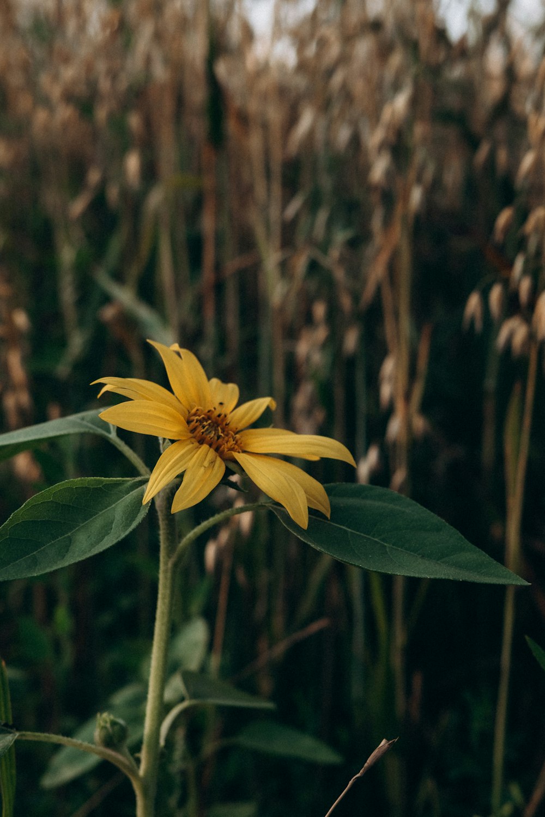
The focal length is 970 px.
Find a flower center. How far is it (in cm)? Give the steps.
Location: (213, 431)
Endpoints: (191, 409), (238, 452)
Size in pixels = sqrt((238 - 191)^2 + (452 - 409)^2) = 64 px
Physical size ≈ 2.4 cm
Depth = focal length * physical size / size in pixels = 970 * 2.4 / 64 = 36.4 cm
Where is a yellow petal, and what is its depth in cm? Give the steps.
Location: (293, 444)
Endpoints: (238, 436), (350, 453)
Size in pixels = sqrt((350 - 238)^2 + (453 - 436)^2) = 113 px
Physical size ≈ 4.1 cm
Depth = focal length * physical size / size in pixels = 970 * 4.1 / 113 = 35.2 cm
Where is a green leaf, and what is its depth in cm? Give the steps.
Location: (394, 537)
Endpoints: (274, 507), (522, 578)
Size in pixels = sqrt((522 - 274)^2 + (578 - 507)^2) = 258 px
Physical size ≈ 8.8 cm
Depth = focal length * physical size / size in pixels = 970 * 8.8 / 258 = 33.1 cm
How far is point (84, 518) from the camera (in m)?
0.326
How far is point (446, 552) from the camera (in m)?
0.325
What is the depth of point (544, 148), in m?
0.510
